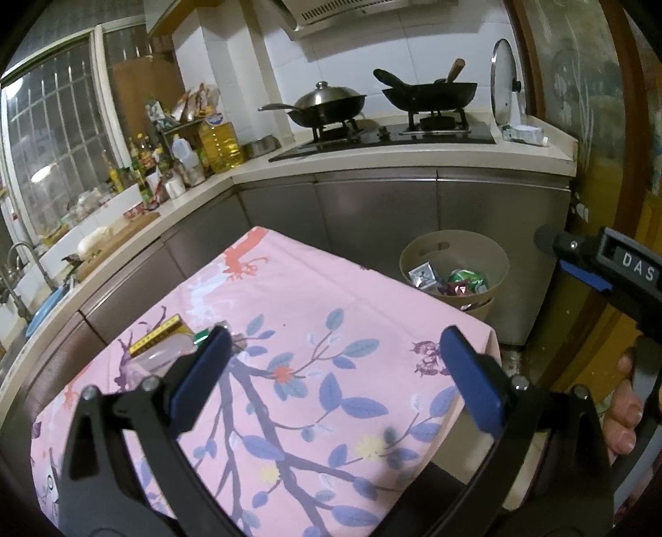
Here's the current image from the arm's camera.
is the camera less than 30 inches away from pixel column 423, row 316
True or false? True.
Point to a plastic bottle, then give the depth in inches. column 164, row 354, 12.3 inches
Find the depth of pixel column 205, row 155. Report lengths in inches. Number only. 41.7
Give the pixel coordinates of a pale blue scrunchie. Not visible.
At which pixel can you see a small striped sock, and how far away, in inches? Small striped sock not visible.
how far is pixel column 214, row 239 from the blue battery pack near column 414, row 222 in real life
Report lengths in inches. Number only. Not in view.
